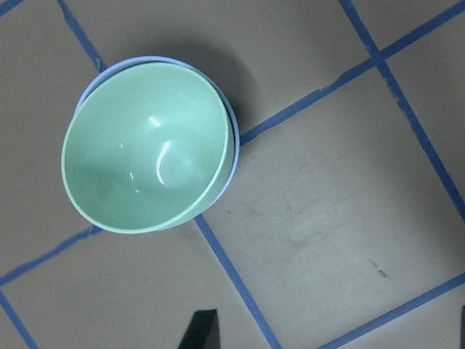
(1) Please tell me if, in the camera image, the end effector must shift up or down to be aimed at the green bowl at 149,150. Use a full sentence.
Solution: As shown by the wrist cam, the gripper reaches the green bowl at 149,150 in aim by moving up.
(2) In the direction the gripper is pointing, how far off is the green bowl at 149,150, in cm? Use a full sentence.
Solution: Along the gripper's pointing direction, the green bowl at 149,150 lies ahead of the fingertips by 31.9 centimetres.
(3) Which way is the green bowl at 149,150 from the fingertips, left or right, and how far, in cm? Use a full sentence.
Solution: The left/right displacement of the green bowl at 149,150 relative to the tool tip is 16.7 centimetres left.
